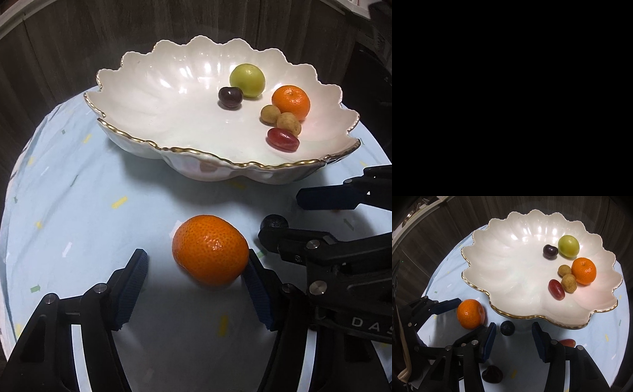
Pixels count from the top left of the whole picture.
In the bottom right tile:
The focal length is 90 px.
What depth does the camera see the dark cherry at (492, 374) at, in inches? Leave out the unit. 3.3
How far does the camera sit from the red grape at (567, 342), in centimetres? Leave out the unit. 9.4
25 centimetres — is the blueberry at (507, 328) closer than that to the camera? Yes
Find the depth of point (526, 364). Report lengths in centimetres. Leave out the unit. 10.1
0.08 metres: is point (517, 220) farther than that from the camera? Yes
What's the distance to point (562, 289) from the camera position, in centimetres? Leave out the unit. 11.9
